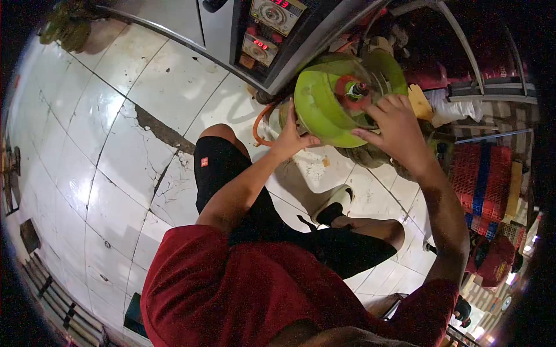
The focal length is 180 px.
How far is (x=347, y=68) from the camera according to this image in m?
0.339

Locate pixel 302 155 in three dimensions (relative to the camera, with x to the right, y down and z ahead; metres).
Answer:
(0.140, -0.066, 0.835)

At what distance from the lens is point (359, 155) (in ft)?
2.471

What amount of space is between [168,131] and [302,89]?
61.2cm

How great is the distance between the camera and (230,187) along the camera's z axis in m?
0.397

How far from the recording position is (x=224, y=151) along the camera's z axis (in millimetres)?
477

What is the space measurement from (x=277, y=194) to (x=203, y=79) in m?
0.630

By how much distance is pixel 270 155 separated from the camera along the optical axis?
46.1 centimetres

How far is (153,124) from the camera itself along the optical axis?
2.162 feet

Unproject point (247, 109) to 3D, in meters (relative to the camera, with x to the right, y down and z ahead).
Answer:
(-0.113, -0.262, 0.741)

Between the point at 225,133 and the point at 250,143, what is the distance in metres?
0.279

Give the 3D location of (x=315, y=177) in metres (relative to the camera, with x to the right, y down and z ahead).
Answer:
(0.209, 0.040, 0.867)

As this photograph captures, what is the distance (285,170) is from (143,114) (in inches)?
28.76

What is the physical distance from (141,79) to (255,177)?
2.502 ft

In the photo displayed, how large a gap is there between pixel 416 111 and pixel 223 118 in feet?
3.815

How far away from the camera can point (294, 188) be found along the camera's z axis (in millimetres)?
850

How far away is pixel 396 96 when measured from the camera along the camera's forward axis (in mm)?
256

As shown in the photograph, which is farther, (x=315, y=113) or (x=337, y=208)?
(x=337, y=208)

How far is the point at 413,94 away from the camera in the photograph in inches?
31.15
